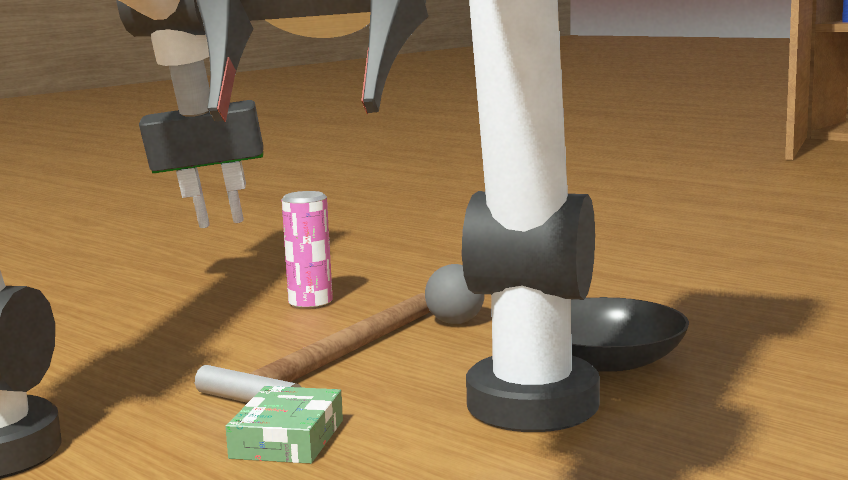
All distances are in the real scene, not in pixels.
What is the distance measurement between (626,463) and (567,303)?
0.150m

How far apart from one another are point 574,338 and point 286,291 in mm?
411

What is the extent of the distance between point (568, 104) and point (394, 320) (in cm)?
208.2

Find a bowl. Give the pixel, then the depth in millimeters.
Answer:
(623,330), 1180 millimeters

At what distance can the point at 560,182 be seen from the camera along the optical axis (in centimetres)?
93.5

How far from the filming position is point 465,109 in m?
3.183

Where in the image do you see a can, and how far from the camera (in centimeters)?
(307, 249), 131.9 centimeters

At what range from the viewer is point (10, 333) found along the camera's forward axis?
0.899 meters

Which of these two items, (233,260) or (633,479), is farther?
(233,260)

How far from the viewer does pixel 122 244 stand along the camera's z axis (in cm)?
170.5

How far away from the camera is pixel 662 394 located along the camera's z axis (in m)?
1.036

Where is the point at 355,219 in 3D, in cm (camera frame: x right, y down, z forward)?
(-11.0, -3.3, 181.8)

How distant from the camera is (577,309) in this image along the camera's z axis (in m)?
1.197

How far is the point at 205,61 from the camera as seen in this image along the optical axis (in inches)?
180.50

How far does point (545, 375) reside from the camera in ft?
3.196

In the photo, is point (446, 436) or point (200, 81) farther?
point (200, 81)

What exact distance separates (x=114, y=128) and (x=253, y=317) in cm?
189.2

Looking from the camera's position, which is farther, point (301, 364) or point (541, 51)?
point (301, 364)

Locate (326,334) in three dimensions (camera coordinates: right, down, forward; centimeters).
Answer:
(-10.7, 10.4, 124.4)
